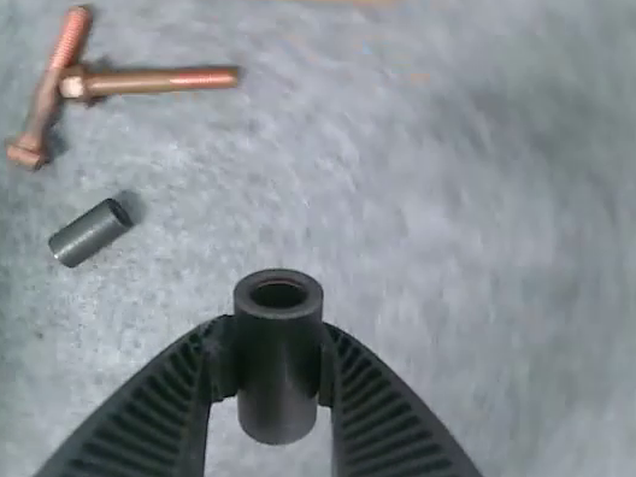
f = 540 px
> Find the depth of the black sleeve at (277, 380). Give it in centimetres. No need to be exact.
12 cm
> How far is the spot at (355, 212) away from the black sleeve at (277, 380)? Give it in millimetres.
153 mm
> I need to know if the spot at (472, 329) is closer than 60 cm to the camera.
yes
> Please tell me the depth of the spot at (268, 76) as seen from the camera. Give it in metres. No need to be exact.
0.26 m
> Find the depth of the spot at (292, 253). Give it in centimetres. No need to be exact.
27 cm
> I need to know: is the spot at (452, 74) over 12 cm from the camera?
yes
